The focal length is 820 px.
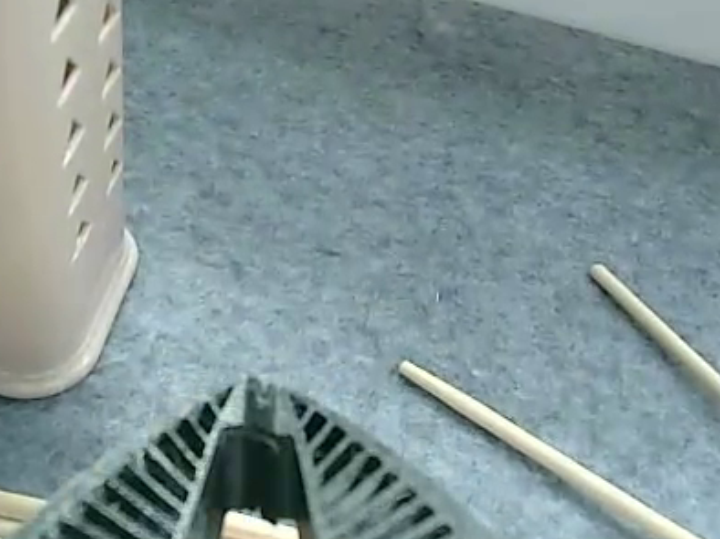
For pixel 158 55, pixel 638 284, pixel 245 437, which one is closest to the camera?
pixel 245 437

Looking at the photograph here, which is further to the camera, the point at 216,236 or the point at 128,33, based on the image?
the point at 128,33

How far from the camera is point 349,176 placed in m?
0.316

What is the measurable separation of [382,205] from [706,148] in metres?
0.160

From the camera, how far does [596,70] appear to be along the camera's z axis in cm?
40.6

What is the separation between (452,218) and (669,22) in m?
0.202

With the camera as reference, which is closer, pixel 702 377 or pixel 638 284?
pixel 702 377

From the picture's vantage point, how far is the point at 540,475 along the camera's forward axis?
23.7cm

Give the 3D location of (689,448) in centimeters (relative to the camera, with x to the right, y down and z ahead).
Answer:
(9.8, 5.3, 25.4)

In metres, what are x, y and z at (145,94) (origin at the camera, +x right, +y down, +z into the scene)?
(-0.087, -0.071, 0.330)

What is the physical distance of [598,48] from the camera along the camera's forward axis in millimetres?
421

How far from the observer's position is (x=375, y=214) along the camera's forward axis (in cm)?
30.3

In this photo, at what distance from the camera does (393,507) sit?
0.328 feet

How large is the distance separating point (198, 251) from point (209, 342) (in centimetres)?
3.9

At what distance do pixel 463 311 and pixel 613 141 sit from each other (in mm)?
135

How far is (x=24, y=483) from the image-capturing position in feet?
0.679

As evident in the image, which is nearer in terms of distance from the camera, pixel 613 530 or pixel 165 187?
pixel 613 530

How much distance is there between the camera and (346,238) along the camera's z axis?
291 millimetres

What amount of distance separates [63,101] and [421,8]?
11.18 inches

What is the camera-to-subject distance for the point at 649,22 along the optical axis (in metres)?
0.430

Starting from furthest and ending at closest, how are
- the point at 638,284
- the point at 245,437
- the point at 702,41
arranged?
the point at 702,41 → the point at 638,284 → the point at 245,437

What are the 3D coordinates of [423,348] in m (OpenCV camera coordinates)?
(0.020, 0.025, 0.262)

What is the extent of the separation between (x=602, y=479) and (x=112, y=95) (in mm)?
170
